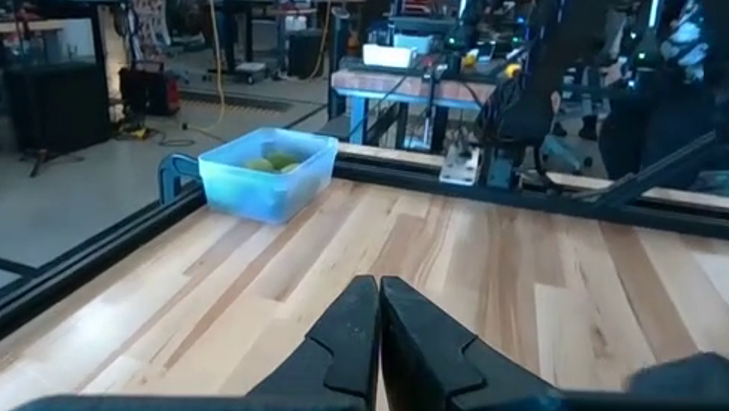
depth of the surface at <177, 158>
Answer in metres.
0.645 m
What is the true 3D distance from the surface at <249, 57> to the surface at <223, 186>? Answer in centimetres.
569.7 cm
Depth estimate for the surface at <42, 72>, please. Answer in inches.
119.5 in
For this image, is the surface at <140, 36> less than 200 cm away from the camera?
nope
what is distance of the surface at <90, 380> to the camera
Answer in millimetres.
332 mm
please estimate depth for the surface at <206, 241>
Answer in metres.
0.530 m
